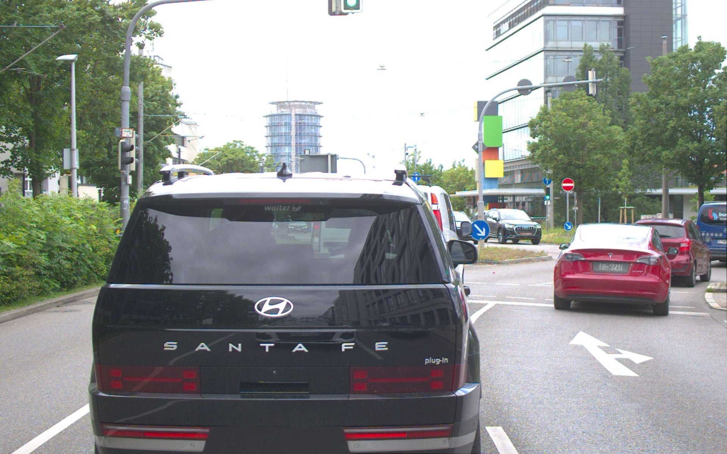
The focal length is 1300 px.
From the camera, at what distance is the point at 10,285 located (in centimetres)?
1895

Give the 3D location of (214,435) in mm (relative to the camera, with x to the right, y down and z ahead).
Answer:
(-591, 851, 5219)

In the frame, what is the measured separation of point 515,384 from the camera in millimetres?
11441

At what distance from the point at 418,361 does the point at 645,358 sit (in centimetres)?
900

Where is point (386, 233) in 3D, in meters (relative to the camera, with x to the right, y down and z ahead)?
(0.11, 0.05, 5.43)

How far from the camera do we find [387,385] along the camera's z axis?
5.40 meters

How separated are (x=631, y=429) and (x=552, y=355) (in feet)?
15.2

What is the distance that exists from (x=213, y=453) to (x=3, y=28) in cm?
3784

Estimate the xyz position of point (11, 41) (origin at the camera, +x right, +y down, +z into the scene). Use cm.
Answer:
(-1112, -572, 4132)

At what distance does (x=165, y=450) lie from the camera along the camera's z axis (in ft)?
17.8

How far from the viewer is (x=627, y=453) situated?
8.32 meters

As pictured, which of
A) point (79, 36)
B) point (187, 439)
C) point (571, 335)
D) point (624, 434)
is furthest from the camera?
point (79, 36)

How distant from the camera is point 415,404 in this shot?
5436mm

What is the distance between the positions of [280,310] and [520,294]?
1935cm

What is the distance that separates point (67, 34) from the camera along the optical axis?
129 feet

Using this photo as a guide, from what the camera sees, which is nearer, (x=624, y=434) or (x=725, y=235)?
(x=624, y=434)

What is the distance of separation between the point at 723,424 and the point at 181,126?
65.8 metres

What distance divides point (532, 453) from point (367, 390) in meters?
2.97

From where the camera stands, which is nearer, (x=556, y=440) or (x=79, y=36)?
(x=556, y=440)

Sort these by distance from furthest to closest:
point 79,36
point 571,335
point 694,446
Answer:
1. point 79,36
2. point 571,335
3. point 694,446

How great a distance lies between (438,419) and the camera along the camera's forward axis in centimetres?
550

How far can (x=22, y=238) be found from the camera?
19.7m

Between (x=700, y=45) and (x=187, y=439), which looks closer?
(x=187, y=439)
